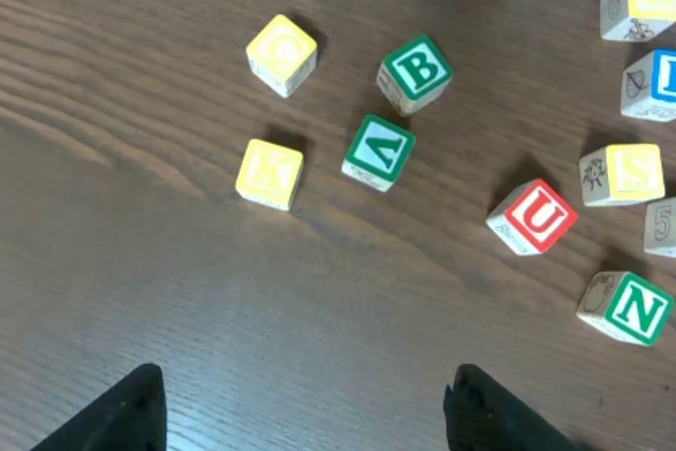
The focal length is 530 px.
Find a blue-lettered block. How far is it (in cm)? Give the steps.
Pixel: (667, 78)
Endpoints: (661, 122), (667, 51)
Size in pixels = √((667 − 661)² + (122 − 51)²) = 71 px
True size ≈ 4.0 cm
Distance from the camera = focal length × true size ÷ size in pixels = 530 × 4.0 ÷ 71 = 29.9 cm
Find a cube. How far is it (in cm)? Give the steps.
Pixel: (625, 306)
Endpoints: (611, 336), (640, 278)
Size in pixels = √((640 − 611)² + (336 − 278)²) = 65 px
True size ≈ 3.4 cm
Distance from the camera = focal length × true size ÷ size in pixels = 530 × 3.4 ÷ 65 = 27.7 cm
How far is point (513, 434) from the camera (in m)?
0.07
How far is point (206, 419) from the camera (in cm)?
29.8
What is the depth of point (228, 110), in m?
0.32
